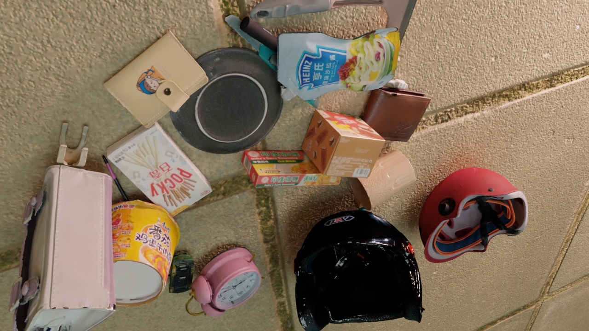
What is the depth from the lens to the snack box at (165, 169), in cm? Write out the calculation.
Edges: (127, 134), (190, 205)
Real size across the line of sight ≈ 14.8 cm
Size in pixels = √((190 − 127)² + (205 − 134)²) = 95 px
Focal length ≈ 420 px
Depth = focal length × real size ÷ size in pixels = 420 × 14.8 ÷ 95 = 65.4 cm
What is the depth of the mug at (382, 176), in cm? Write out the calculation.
Edges: (354, 197), (409, 161)
Real size across the line of sight ≈ 13.0 cm
Size in pixels = √((409 − 354)² + (197 − 161)²) = 66 px
Depth = focal length × real size ÷ size in pixels = 420 × 13.0 ÷ 66 = 82.7 cm
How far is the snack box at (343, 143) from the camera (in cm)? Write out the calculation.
Edges: (307, 129), (379, 156)
Real size across the line of sight ≈ 13.0 cm
Size in pixels = √((379 − 307)² + (156 − 129)²) = 77 px
Depth = focal length × real size ÷ size in pixels = 420 × 13.0 ÷ 77 = 70.9 cm
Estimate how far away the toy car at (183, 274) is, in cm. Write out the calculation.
Edges: (184, 251), (176, 293)
Real size across the line of sight ≈ 8.0 cm
Size in pixels = √((184 − 176)² + (293 − 251)²) = 43 px
Depth = focal length × real size ÷ size in pixels = 420 × 8.0 ÷ 43 = 78.1 cm
